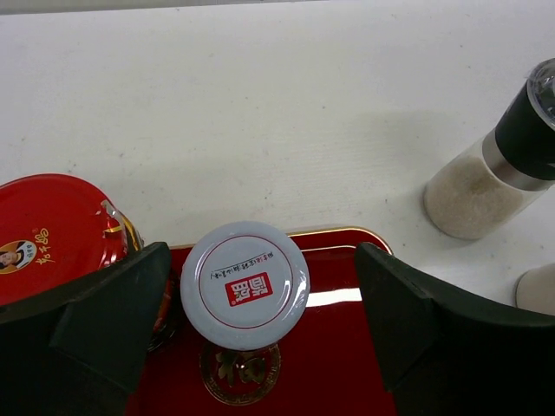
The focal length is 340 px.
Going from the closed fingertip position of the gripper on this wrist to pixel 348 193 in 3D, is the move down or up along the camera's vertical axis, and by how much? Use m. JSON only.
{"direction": "up", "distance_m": 0.033}

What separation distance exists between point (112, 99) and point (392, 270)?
0.317m

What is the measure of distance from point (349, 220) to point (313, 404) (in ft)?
0.455

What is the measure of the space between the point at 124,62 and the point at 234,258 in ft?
0.938

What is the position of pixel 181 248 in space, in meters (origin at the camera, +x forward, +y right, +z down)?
(0.244, -0.065, 0.026)

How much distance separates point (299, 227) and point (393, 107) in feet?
0.532

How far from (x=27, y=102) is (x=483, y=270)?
432mm

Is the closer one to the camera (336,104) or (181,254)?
(181,254)

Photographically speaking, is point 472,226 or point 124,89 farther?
point 124,89

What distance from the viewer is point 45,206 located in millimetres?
126

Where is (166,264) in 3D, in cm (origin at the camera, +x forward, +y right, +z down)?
(14.9, -4.6, 2.3)

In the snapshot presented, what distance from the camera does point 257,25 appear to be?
0.375m

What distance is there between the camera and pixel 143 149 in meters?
0.302

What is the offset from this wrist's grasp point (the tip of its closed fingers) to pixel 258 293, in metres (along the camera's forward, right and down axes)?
(0.007, -0.001, 0.021)

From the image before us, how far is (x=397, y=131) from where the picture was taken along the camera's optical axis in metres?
0.321

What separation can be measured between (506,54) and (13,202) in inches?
18.46

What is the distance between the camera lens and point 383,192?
0.292 metres

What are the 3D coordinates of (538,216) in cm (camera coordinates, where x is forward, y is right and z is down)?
(28.9, 23.1, 0.3)

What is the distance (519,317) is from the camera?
6.6 cm

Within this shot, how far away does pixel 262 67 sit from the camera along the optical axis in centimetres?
34.8

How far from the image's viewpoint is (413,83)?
0.348 metres

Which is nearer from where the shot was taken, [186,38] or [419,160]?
[419,160]

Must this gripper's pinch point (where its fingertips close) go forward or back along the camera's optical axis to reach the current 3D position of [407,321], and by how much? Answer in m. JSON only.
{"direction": "back", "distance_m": 0.055}

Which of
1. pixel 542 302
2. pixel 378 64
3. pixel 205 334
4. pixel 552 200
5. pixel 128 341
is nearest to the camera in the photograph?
pixel 128 341

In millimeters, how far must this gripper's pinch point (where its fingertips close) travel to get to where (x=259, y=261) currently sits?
14

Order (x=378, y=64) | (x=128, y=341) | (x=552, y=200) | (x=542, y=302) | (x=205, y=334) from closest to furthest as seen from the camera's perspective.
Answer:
(x=128, y=341), (x=205, y=334), (x=542, y=302), (x=552, y=200), (x=378, y=64)

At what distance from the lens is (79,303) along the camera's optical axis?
8.2 centimetres
